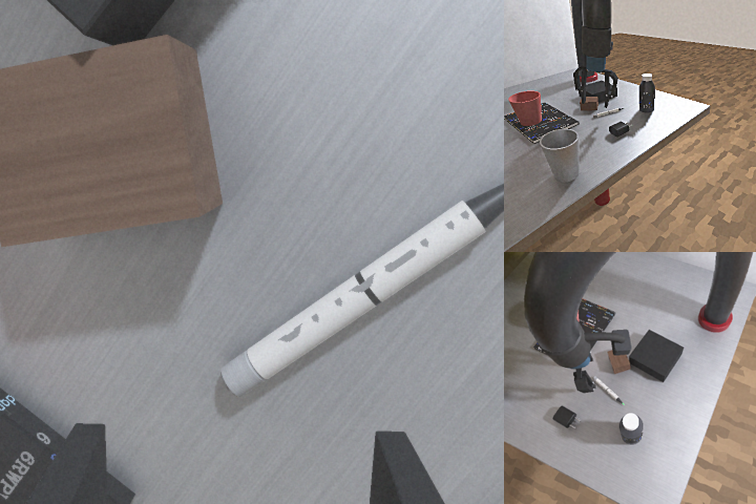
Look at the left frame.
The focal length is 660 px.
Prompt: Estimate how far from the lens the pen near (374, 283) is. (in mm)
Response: Its depth is about 175 mm.

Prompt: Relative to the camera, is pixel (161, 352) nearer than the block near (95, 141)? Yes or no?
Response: no

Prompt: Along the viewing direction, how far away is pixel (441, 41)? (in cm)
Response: Its depth is about 17.1 cm.

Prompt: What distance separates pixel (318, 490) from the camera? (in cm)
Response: 19.9 cm.

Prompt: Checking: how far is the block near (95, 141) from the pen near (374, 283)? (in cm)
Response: About 8.0 cm apart.

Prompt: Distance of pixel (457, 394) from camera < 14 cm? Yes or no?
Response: no

